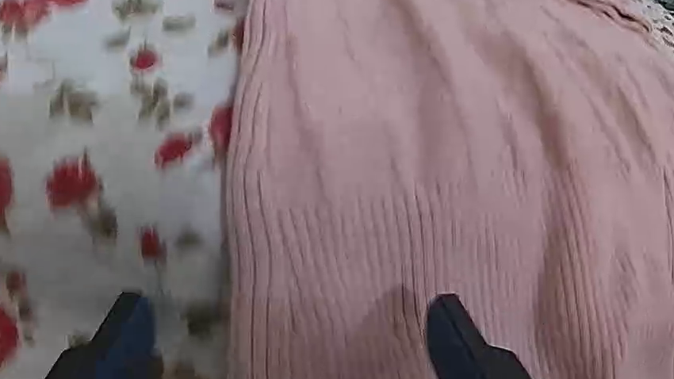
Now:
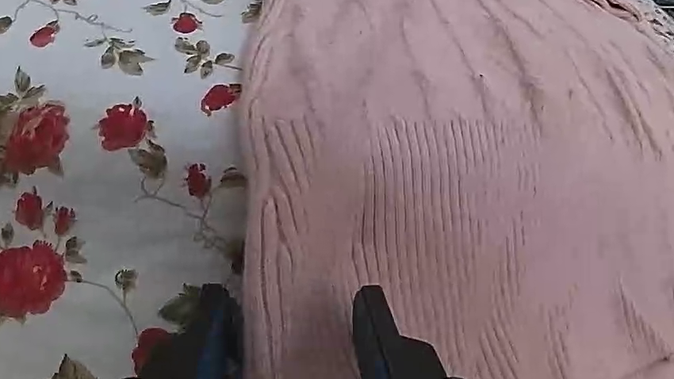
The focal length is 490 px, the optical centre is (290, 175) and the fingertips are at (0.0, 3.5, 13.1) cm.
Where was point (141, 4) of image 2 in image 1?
[98, 36]
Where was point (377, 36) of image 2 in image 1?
[369, 64]
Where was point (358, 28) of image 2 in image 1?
[347, 55]
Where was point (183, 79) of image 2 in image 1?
[137, 126]
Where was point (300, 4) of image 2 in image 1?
[283, 29]
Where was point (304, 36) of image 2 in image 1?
[287, 68]
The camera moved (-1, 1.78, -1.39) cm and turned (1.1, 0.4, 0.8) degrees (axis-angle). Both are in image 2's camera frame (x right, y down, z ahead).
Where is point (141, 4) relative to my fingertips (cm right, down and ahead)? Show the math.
Same point in image 1: (98, 36)
Lens distortion: large, but it mostly cancels out here
With the camera's turn undone = (98, 36) rotated by (-1.1, -0.4, -0.8) degrees = (93, 48)
Parallax in x = 93 - 141 = -48 px
Pixels from centre = 93 - 290 = -197 px
Depth = (focal length × move right - pixels from centre × move ahead) / parallax = (490 × (-1) - (-197) × (-1.39)) / (-48) = (-490 - 273.83) / (-48) = -763.83 / (-48) = 15.9 cm
Right of the camera ≈ -5.2 cm
Down from the camera ≈ -6.0 cm
Offset = (right, down, depth) - fingertips = (-5.2, -6.0, 15.9) - (0.0, 3.5, 13.1) = (-5.2, -9.5, 2.8) cm
Would closing now pinch that exact spot? no
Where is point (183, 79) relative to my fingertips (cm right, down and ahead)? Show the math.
Same point in image 1: (137, 126)
Lens distortion: small
With the camera's turn undone = (137, 126) rotated by (-1.1, -0.4, -0.8) degrees = (133, 138)
Parallax in y = 138 - 79 = 59 px
Pixels from centre = 138 - 175 = -37 px
Depth = (focal length × move down - pixels from centre × move ahead) / parallax = (490 × 1.78 - (-37) × (-1.39)) / 59 = (872.2 - 51.43) / 59 = 820.77 / 59 = 13.9 cm
Right of the camera = (x - centre x) × depth / focal length = (183 - 290) × 13.9 / 490 = -3.0 cm
Down from the camera = (y - centre y) × depth / focal length = (79 - 175) × 13.9 / 490 = -2.7 cm
Offset = (right, down, depth) - fingertips = (-3.0, -2.7, 13.9) - (0.0, 3.5, 13.1) = (-3.0, -6.2, 0.8) cm
Would closing now pinch that exact spot? no
